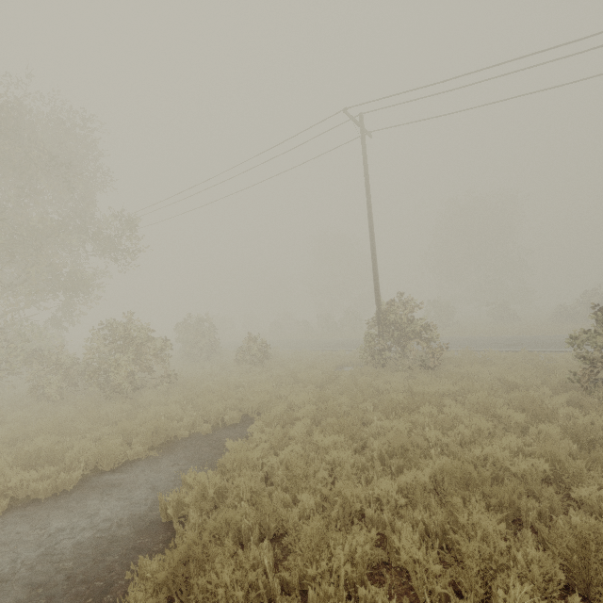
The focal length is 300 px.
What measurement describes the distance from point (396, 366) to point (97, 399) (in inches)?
498

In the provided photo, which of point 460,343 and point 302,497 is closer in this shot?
point 302,497

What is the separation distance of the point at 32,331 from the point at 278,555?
13749 mm

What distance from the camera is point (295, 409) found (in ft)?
30.2

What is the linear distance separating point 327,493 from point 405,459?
2184 millimetres

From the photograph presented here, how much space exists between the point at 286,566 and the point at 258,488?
150 centimetres

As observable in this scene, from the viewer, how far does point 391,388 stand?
11.0 metres

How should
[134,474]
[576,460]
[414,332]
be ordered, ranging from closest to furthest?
[576,460]
[134,474]
[414,332]

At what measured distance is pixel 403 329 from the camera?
45.5 feet

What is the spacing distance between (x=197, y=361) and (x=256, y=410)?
39.2 feet

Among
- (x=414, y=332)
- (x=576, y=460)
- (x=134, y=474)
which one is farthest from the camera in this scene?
(x=414, y=332)

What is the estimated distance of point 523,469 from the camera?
5.11m

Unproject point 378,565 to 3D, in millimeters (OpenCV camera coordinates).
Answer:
(977, 3362, 3836)

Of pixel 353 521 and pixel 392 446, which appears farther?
pixel 392 446

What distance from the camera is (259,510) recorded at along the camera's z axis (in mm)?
4438

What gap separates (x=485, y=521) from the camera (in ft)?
12.2

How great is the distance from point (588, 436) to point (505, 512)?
3.43 metres

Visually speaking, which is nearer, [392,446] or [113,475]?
[392,446]

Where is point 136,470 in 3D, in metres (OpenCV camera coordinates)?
(-3.75, 3.83, 6.84)

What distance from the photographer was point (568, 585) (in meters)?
3.26

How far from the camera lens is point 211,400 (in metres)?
10.1
